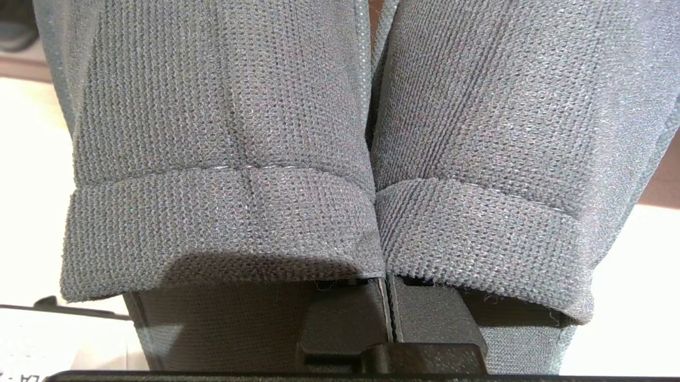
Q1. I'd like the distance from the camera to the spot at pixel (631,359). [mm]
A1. 638 mm.

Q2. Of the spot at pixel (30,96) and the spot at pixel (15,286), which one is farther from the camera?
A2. The spot at pixel (30,96).

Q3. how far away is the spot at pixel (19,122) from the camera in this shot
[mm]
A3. 766 mm.

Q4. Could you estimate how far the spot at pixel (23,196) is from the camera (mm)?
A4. 698 mm.

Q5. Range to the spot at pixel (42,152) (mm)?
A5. 740 mm.

